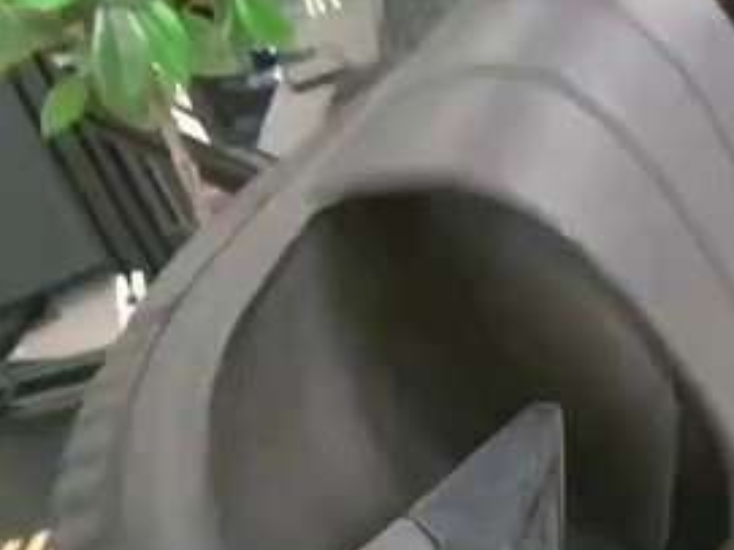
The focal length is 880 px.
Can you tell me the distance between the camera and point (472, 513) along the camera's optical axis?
7.5 cm

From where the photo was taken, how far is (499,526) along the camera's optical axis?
0.071 meters

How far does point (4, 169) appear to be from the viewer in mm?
2986

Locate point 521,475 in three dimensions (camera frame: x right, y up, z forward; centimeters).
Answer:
(1.5, -1.9, 8.2)

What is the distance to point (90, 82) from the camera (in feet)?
1.484

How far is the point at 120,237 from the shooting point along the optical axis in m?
0.679

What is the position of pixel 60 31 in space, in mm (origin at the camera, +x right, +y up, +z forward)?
(-129, 107, 427)

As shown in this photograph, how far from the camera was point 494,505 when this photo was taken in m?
0.075

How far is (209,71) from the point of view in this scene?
0.456 metres

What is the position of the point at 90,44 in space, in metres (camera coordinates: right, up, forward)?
(-0.119, 0.103, 0.434)

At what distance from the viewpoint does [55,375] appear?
2.704ft

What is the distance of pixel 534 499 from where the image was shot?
3.04 inches
